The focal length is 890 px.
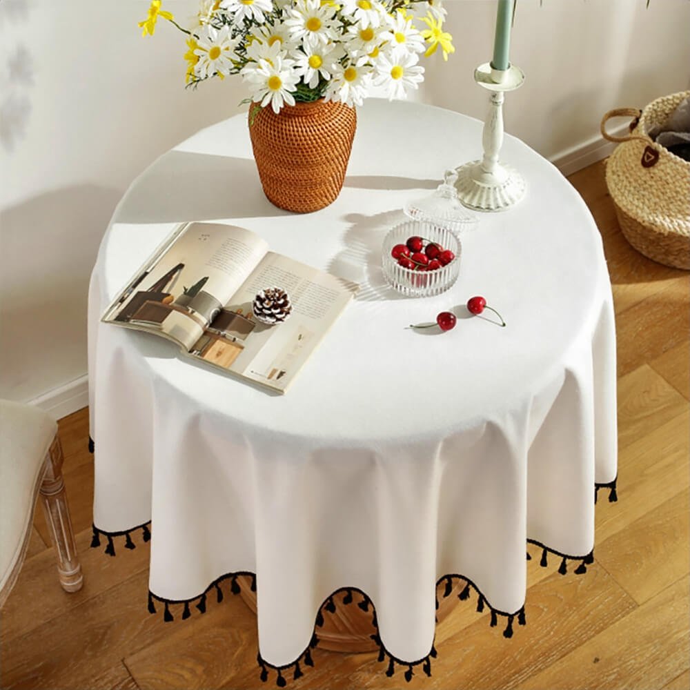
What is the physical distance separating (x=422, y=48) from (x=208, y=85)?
711mm

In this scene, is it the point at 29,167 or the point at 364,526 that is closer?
the point at 364,526

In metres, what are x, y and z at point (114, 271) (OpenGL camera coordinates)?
(-0.34, 0.11, -1.32)

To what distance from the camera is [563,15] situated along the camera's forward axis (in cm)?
223

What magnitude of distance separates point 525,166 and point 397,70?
410mm

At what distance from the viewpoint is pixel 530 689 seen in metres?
1.58

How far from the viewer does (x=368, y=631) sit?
1579 millimetres

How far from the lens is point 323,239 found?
139 centimetres

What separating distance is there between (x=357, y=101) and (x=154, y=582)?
0.77 meters

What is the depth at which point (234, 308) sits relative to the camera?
127 centimetres

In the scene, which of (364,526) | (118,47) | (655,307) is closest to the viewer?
(364,526)

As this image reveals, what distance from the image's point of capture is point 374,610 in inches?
53.8

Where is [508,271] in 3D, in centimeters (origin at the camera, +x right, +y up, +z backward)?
(24, 11, -133)

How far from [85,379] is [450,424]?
1.15 meters

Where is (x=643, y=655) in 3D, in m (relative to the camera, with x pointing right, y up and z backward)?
(0.55, -0.57, -1.62)

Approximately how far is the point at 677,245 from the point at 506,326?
119 centimetres

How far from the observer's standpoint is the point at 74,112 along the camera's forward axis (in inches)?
64.5

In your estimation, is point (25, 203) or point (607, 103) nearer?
point (25, 203)

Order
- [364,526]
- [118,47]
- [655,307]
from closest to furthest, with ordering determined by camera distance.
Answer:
[364,526] < [118,47] < [655,307]

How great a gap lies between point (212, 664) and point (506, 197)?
98 cm

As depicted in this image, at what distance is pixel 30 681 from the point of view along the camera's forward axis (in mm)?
1593

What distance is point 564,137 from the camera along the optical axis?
2557mm
